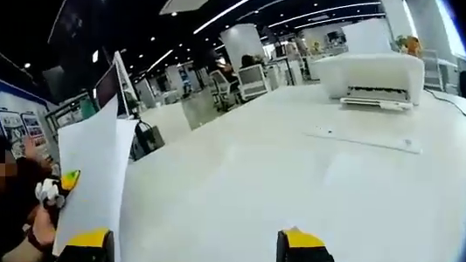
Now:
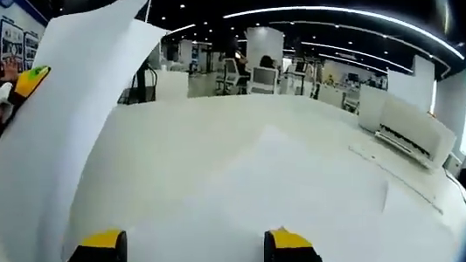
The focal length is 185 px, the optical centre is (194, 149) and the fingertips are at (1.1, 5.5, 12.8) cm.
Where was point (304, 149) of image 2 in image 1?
[259, 154]
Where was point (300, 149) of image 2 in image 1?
[255, 155]
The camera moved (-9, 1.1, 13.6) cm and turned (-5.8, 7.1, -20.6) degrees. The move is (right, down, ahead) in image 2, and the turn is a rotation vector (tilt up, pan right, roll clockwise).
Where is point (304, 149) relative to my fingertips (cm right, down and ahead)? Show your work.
Match in image 1: (259, 154)
Lens distortion: too large to triangulate
Depth ~ 25.8 cm
Right of the camera ~ 17.7 cm
Down from the camera ~ 0.0 cm
From the fingertips = (right, down, depth) - fingertips = (17.7, 0.0, 25.8) - (1.1, 5.5, 12.8) = (16.6, -5.5, 13.0) cm
Would the fingertips close on that exact spot? no
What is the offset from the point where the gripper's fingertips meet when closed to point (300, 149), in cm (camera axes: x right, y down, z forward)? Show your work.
Match in image 1: (255, 155)
Lens distortion: too large to triangulate
Depth ~ 25.7 cm
Right of the camera ~ 16.7 cm
Down from the camera ~ 0.0 cm
From the fingertips = (right, down, depth) - fingertips = (16.7, 0.0, 25.7) - (1.1, 5.5, 12.8) = (15.6, -5.5, 12.9) cm
Would the fingertips close on that exact spot? no
